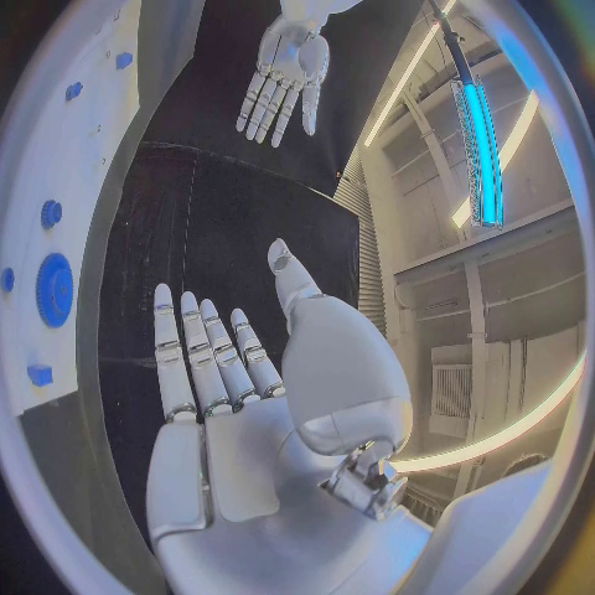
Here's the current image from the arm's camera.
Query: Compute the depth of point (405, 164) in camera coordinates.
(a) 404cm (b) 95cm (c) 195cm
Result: (c)
